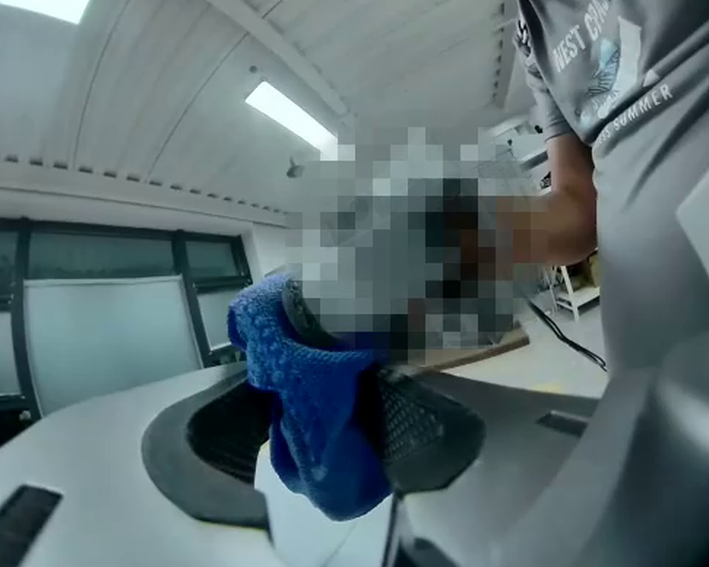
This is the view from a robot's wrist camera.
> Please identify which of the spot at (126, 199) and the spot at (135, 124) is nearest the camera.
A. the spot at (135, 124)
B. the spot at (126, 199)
A
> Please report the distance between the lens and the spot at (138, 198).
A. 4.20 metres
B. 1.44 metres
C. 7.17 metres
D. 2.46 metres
B
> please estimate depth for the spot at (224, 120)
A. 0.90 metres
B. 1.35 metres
B
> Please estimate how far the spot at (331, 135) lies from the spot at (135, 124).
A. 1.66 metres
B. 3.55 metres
A
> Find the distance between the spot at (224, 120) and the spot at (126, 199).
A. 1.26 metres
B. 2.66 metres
A
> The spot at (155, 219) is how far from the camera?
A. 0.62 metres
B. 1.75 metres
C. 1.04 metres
B
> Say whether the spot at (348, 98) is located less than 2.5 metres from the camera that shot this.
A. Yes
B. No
A
